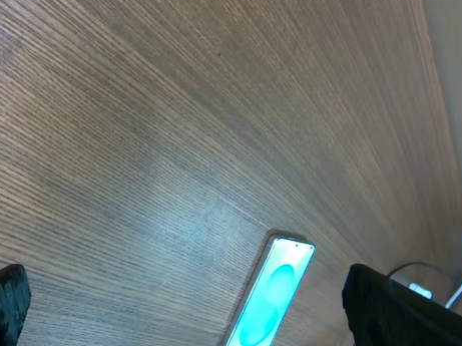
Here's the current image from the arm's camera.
Distance the end effector must still advance to draw level with the phone at (287, 255)? Roughly is fine. Write numbers in words.
seventeen centimetres
Should you shift left or right to be lined up with the phone at (287, 255)?
right
